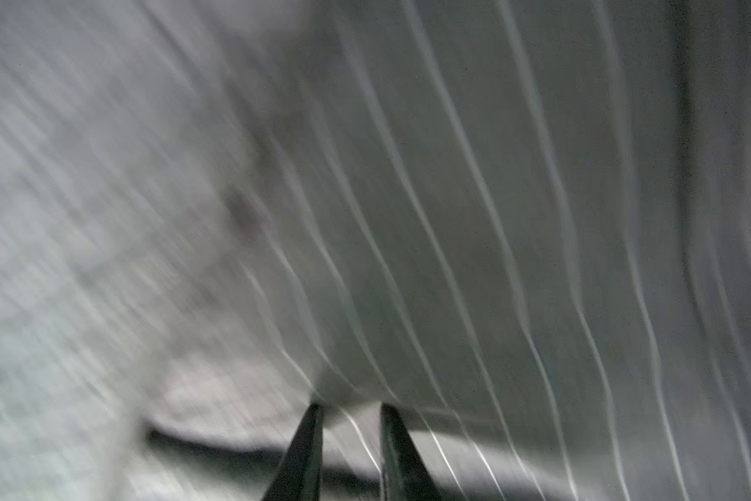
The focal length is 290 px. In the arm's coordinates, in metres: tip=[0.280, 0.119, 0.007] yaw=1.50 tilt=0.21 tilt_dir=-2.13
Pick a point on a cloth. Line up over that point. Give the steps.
Cloth: pixel (218, 128)
Spot straight below the gripper: (346, 413)
Error right in the picture: about -0.028 m
Error up in the picture: about 0.082 m
Picture right, in the arm's axes = (cos(yaw), sin(yaw)) = (cos(1.50), sin(1.50)) = (0.071, 0.997)
Picture up, in the arm's axes = (-sin(yaw), cos(yaw)) = (-0.997, 0.071)
Move = error right * picture right + error up * picture up = -0.028 * (0.071, 0.997) + 0.082 * (-0.997, 0.071) = (-0.084, -0.022) m
Target = tip + move = (0.280, 0.119) + (-0.084, -0.022) = (0.196, 0.097) m
Distance to move = sqrt((-0.084)^2 + (-0.022)^2) = 0.087 m
Lined up before moving (within 0.02 m)? 0.087 >= 0.02, so no
